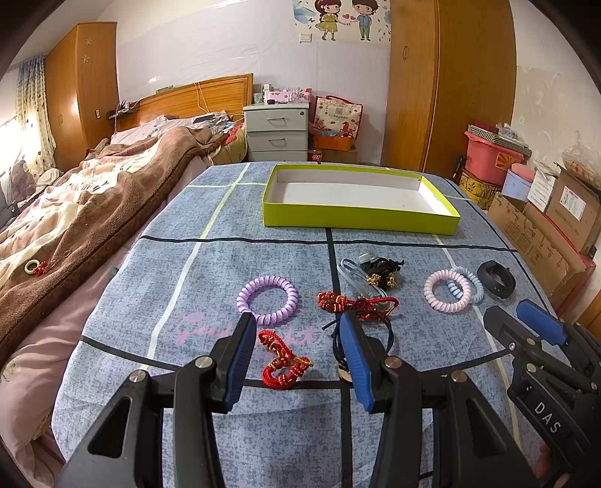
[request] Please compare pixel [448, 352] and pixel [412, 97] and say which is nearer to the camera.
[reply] pixel [448, 352]
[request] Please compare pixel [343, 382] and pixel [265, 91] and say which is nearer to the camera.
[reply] pixel [343, 382]
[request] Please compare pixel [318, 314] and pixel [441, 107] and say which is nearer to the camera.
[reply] pixel [318, 314]
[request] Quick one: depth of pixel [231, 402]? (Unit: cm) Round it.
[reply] 6
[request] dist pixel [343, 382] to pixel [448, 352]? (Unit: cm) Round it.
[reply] 10
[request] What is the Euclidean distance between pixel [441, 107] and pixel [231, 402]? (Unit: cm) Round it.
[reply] 126
